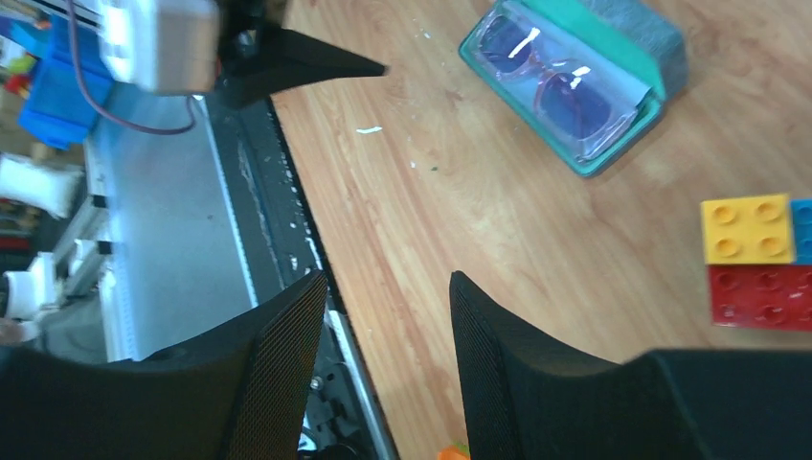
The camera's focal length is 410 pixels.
Operator: How far must I translate sideways so my jaws align with the case seen at (624,33)?
A: right by 12.1 cm
B: left by 12.1 cm
Robot: A
Operator: How far does the case seen at (624,33) lie from the point of view of this shot?
A: 21.2 cm
B: 12.7 cm
Robot: A
